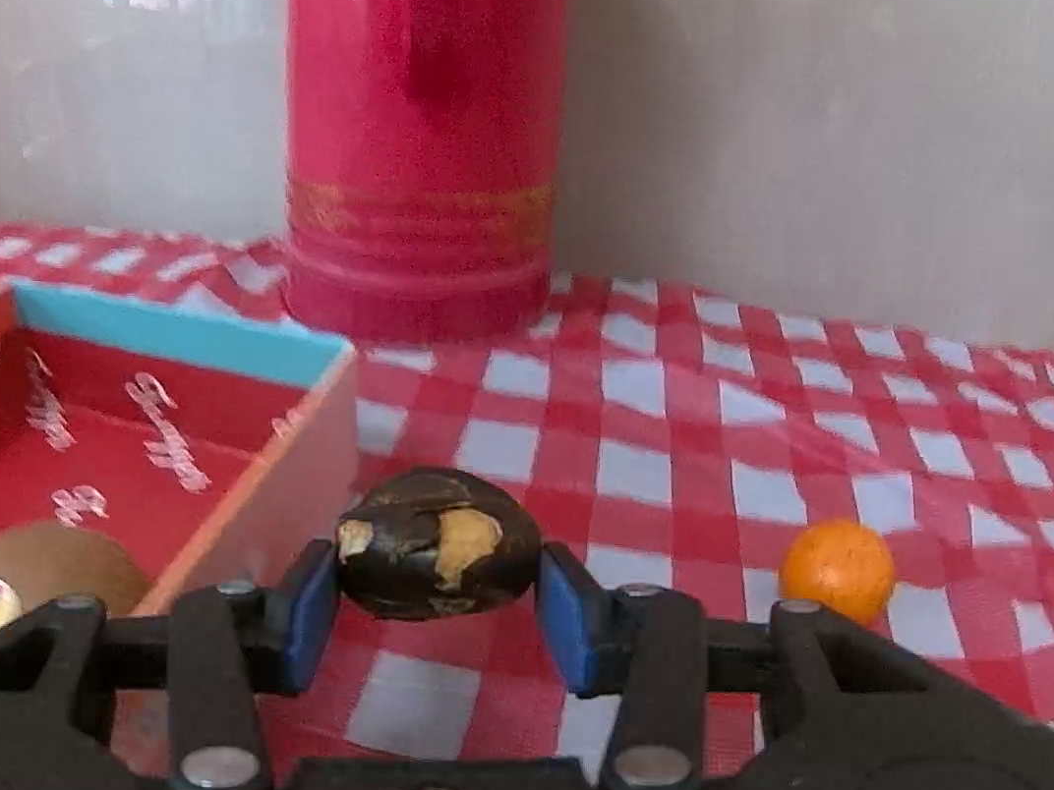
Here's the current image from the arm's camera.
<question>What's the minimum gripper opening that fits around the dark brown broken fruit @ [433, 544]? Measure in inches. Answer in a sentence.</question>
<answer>The true width of the dark brown broken fruit @ [433, 544] is 1.4in.</answer>
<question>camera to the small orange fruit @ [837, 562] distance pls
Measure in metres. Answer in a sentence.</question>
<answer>Along the camera's viewing axis, the small orange fruit @ [837, 562] is 0.197m out.</answer>
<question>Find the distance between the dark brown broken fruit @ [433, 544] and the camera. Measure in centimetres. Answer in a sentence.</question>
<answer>The estimated depth of the dark brown broken fruit @ [433, 544] from the camera is 12.6cm.</answer>
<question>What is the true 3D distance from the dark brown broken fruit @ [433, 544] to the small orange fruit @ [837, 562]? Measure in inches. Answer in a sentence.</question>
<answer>The 3D distance between the dark brown broken fruit @ [433, 544] and the small orange fruit @ [837, 562] comes to 5.7in.</answer>
